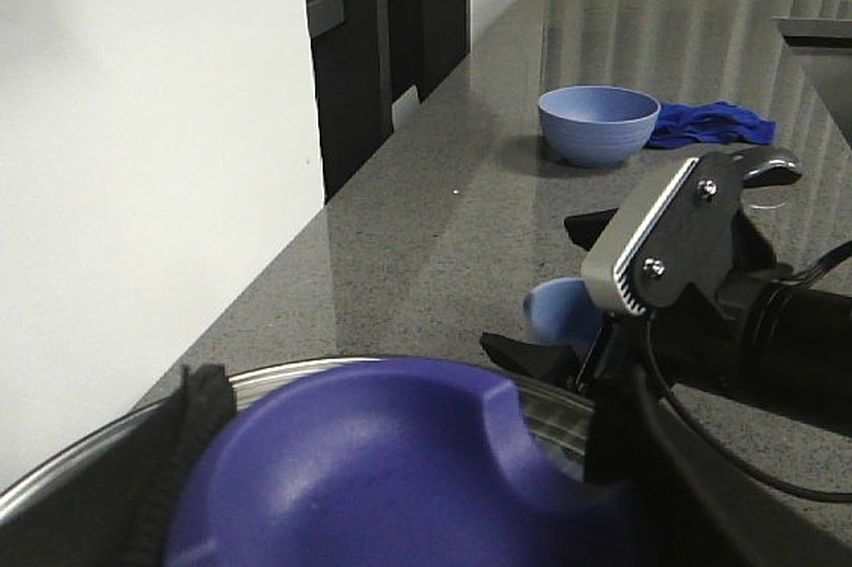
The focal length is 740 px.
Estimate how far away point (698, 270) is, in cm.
30.1
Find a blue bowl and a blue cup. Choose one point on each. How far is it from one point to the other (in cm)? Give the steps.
Blue bowl: at (596, 125), depth ~ 83.6 cm
Blue cup: at (563, 317), depth ~ 47.5 cm
Difference in the image plane ~ 19.6 cm
Depth difference = 83.6 - 47.5 = 36.1 cm
Total distance = sqrt(difference in the image plane**2 + depth difference**2) = sqrt(19.6**2 + 36.1**2) = 41.1 cm
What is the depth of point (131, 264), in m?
0.504
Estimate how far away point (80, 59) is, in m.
0.436
